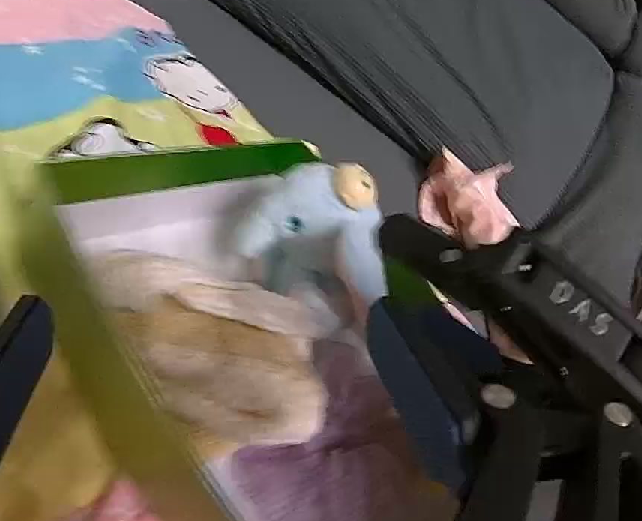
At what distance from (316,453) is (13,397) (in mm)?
167

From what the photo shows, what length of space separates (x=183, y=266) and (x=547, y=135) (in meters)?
0.603

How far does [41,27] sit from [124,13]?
0.125 m

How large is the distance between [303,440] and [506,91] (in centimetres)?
57.9

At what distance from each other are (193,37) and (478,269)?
0.539 metres

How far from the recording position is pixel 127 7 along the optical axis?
0.469 m

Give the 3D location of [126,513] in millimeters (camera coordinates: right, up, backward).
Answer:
(-81, -123, -178)

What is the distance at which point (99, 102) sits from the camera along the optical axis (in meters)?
0.324

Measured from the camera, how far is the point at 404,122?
2.020 ft

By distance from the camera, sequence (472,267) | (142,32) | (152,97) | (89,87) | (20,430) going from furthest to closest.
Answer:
(142,32) > (152,97) > (89,87) > (20,430) > (472,267)

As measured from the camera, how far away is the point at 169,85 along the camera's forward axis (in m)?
0.422

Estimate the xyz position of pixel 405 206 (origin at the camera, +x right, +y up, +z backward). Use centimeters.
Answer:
(10.0, 6.1, -53.6)

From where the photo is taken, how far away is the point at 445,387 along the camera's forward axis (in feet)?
0.284

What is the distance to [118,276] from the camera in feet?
0.628

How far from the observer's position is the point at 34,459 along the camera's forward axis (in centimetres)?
17.0

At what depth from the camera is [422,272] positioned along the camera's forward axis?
16.7 cm

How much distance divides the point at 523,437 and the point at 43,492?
0.644 feet

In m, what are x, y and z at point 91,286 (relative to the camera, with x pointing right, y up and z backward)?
(-0.084, -0.012, -0.157)

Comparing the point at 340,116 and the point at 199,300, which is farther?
the point at 340,116

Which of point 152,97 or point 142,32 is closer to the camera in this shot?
point 152,97

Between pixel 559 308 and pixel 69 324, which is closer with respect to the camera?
pixel 559 308

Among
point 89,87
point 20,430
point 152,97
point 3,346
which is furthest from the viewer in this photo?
point 152,97

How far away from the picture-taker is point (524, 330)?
132 millimetres
